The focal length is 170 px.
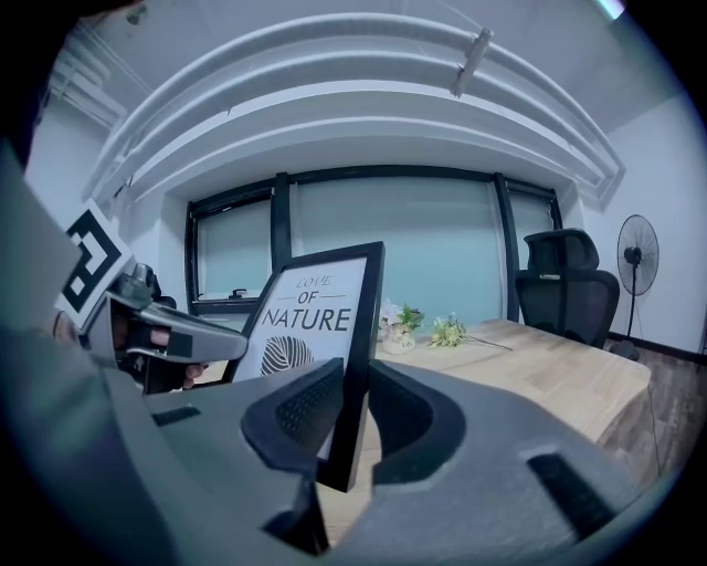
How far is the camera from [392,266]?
1.089m

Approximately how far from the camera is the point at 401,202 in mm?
1080

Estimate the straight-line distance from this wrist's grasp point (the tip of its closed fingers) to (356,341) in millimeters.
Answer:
16

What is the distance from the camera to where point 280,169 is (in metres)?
0.938

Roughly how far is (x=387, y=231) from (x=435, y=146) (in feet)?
2.046

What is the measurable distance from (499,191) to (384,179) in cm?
92.1

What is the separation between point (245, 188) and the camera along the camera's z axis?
1.014m

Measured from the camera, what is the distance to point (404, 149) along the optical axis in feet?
2.772

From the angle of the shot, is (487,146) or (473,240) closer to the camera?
(487,146)

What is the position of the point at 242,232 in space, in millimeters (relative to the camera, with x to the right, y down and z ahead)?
(-848, -342, 1081)

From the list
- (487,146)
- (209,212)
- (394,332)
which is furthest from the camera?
(209,212)

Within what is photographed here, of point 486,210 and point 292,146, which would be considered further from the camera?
point 486,210

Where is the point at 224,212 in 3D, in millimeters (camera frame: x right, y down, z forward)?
(-1042, -521, 1071)

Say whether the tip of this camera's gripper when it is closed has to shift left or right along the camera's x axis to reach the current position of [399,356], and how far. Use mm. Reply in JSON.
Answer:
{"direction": "right", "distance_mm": 162}

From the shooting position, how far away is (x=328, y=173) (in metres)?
1.020

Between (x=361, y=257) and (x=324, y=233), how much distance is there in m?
1.005

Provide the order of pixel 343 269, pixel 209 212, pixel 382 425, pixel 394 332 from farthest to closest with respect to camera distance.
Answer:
pixel 209 212
pixel 394 332
pixel 343 269
pixel 382 425

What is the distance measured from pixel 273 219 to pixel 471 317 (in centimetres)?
156.4

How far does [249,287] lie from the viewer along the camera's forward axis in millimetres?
1105

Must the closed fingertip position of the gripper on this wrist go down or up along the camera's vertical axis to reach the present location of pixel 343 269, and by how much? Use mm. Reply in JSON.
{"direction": "up", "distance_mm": 62}

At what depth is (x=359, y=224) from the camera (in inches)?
42.90

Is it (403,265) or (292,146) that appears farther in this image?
(403,265)

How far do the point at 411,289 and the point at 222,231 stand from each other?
1.497 meters

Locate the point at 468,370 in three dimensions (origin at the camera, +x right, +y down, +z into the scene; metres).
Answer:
(0.329, 0.269, 0.393)

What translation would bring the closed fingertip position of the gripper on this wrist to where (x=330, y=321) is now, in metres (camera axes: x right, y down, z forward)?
(-0.014, -0.017, 0.028)

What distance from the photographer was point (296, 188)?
3.465 feet

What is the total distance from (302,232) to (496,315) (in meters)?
1.600
